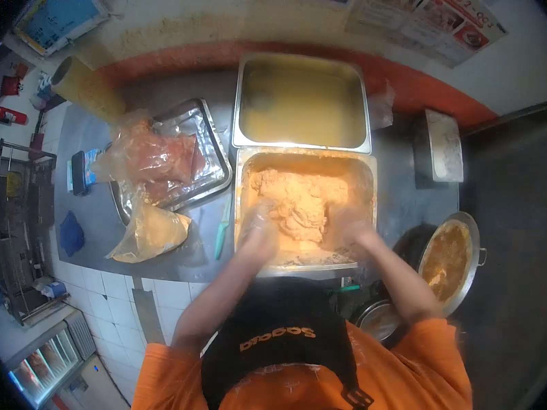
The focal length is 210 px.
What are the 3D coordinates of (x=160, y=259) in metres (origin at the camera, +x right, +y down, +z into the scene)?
(-0.332, 0.161, 0.543)

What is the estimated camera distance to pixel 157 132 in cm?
54.8

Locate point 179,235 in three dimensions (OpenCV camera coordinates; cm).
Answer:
(-24.8, 8.0, 51.3)

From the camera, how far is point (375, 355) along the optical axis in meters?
0.215

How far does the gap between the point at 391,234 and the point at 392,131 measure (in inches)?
18.78

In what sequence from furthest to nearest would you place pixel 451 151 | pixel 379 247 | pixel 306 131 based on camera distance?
1. pixel 451 151
2. pixel 306 131
3. pixel 379 247

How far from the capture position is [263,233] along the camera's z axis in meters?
0.400

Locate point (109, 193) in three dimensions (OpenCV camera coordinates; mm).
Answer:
(-506, -31, 503)

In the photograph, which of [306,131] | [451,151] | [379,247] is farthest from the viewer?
[451,151]

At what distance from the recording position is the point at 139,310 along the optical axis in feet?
4.488

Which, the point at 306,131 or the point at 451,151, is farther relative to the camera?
the point at 451,151

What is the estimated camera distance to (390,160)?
834 mm

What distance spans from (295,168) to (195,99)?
363mm

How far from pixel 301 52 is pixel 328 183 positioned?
0.393 m

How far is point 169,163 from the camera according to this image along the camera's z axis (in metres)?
0.492

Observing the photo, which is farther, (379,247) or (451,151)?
(451,151)

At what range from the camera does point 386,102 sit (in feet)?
1.864

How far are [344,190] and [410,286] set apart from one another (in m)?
0.333

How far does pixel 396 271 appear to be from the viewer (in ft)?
1.093

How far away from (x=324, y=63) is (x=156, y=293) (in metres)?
1.771

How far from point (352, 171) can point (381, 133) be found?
45.4 centimetres

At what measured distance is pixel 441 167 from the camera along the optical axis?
83.8cm
